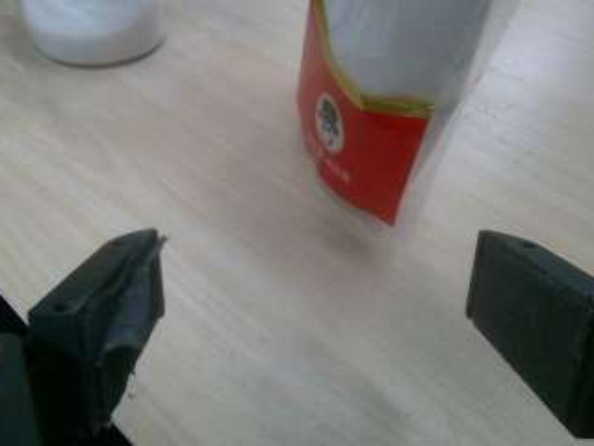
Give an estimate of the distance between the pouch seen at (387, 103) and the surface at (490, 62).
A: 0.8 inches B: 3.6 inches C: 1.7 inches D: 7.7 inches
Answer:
D
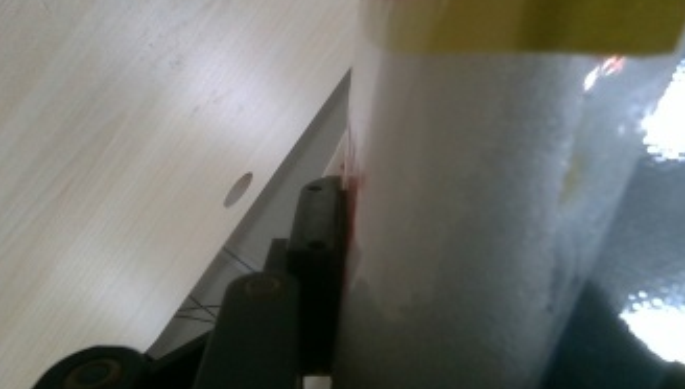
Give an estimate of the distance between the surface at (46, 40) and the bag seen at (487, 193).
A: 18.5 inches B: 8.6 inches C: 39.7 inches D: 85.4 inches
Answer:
B
